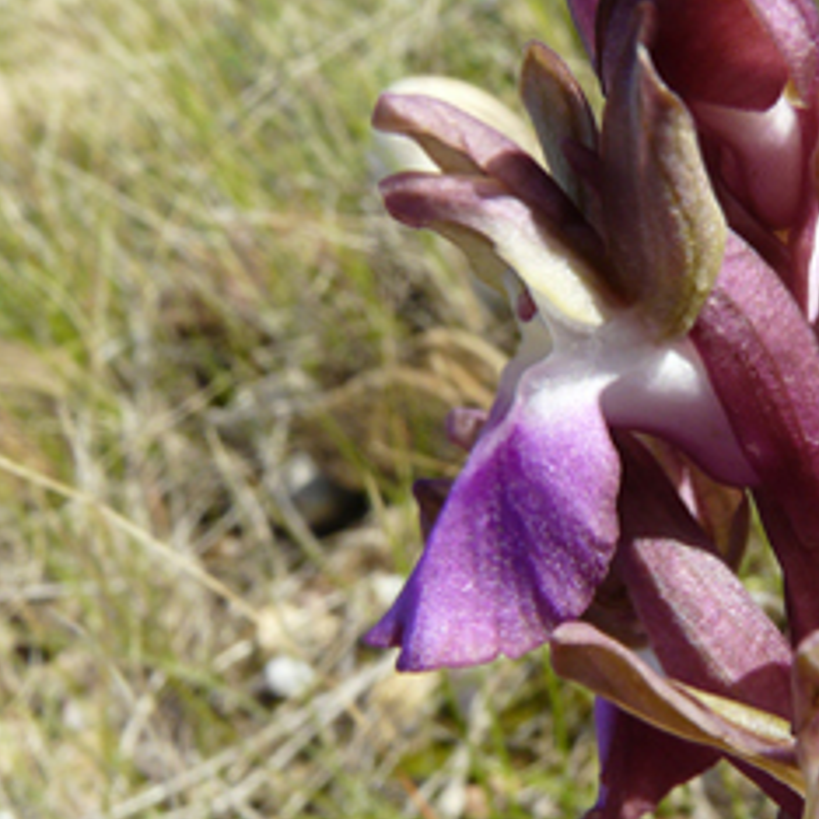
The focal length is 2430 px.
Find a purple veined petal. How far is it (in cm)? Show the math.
Pixel: (516, 530)
Edge pixels: (439, 666), (600, 372)
Span in the image = √((600 - 439)² + (666 - 372)²) = 335 px
Real span ≈ 2.2 cm
Depth = focal length × real span / span in the image = 2430 × 2.2 / 335 = 16.0 cm
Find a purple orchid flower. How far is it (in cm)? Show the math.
Pixel: (551, 390)
Edge pixels: (516, 656), (565, 124)
Span in the image = √((565 - 516)² + (656 - 124)²) = 534 px
Real span ≈ 3.6 cm
Depth = focal length × real span / span in the image = 2430 × 3.6 / 534 = 16.4 cm
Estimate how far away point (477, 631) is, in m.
0.156
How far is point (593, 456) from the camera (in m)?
0.160
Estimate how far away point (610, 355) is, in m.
0.165
